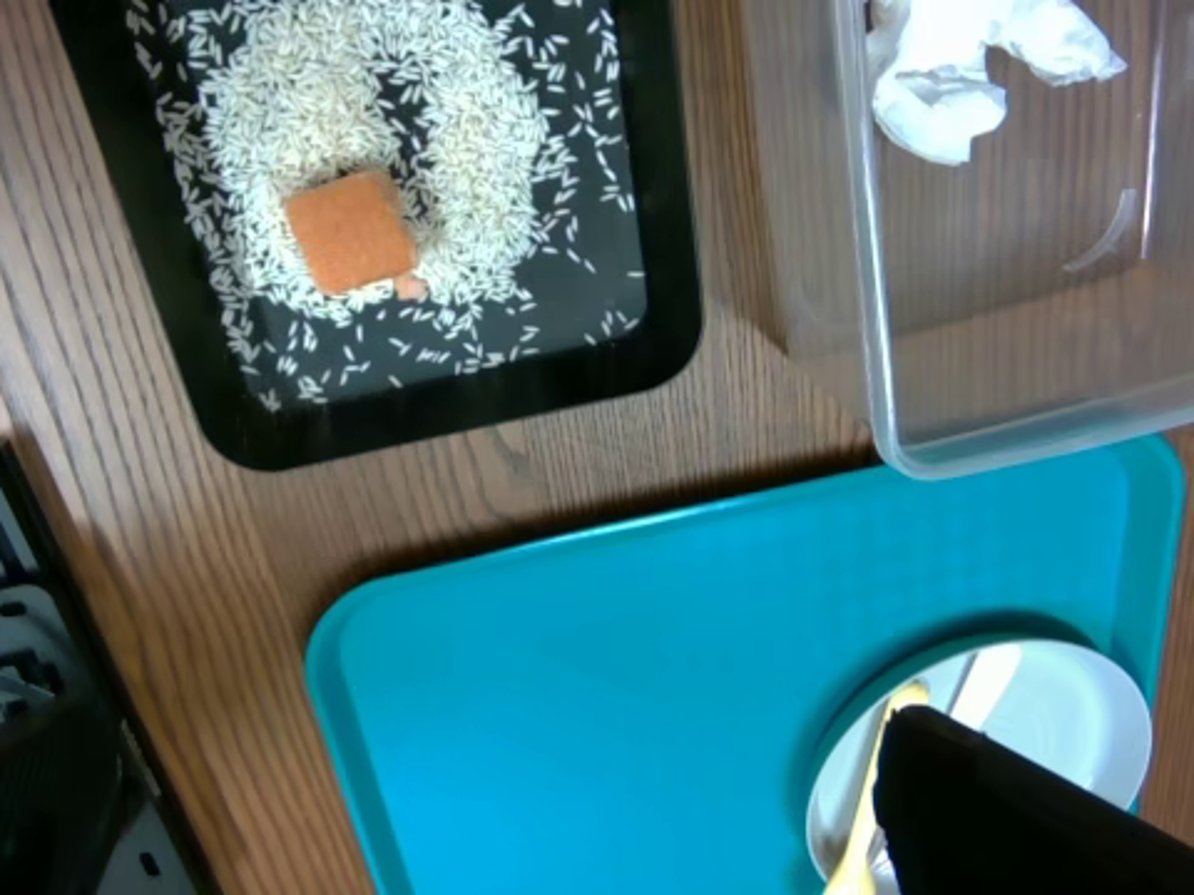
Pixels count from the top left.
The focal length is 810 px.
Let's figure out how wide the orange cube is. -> Probably around 3.7 centimetres.
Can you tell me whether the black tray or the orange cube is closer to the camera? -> The orange cube is nearer.
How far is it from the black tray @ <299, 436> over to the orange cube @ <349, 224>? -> The distance is about 9.0 centimetres.
